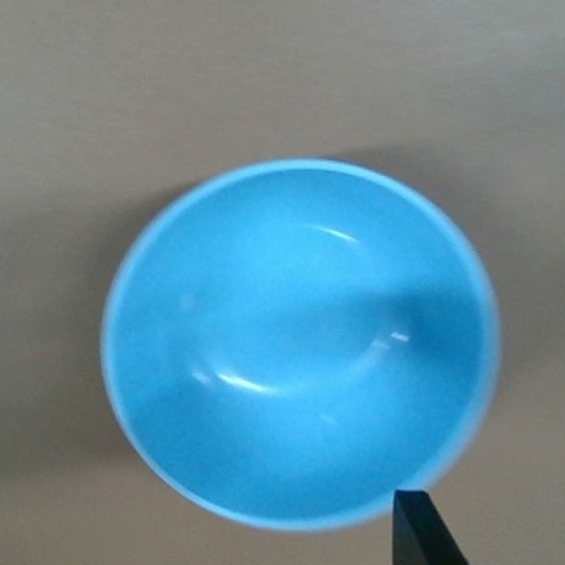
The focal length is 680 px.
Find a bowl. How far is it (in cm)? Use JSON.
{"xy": [300, 318], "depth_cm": 27.6}
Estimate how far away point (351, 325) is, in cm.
27.5
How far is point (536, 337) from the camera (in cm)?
28.6
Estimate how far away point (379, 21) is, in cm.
26.0
